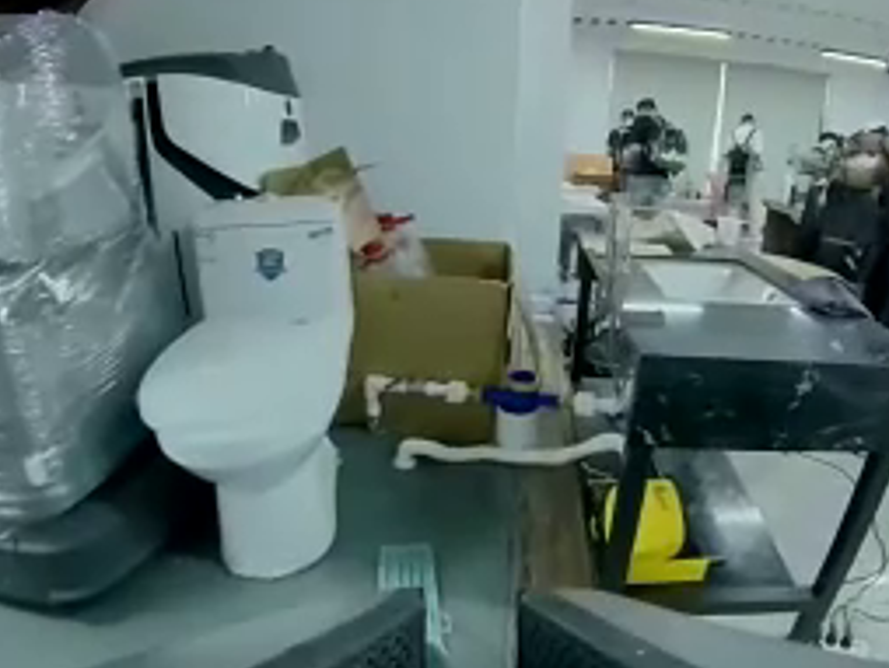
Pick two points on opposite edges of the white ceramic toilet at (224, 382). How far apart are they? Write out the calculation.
Physical span ≈ 38.0 cm
Edges: (146, 376), (338, 392)
Apparent span = √((338 − 146)² + (392 − 376)²) = 193 px
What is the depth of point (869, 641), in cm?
116.6
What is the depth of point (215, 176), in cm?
139.4
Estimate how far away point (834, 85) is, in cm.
558.4
